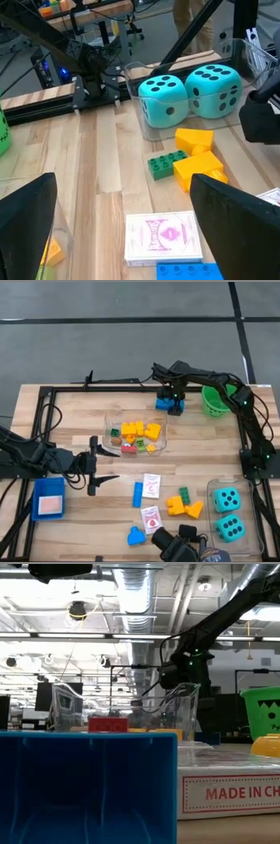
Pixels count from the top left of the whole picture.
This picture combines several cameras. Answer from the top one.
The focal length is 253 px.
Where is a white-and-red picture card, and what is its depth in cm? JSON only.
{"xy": [163, 236], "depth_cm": 32.1}
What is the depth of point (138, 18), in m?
3.77
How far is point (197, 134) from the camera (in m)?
0.44
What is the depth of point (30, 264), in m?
0.08
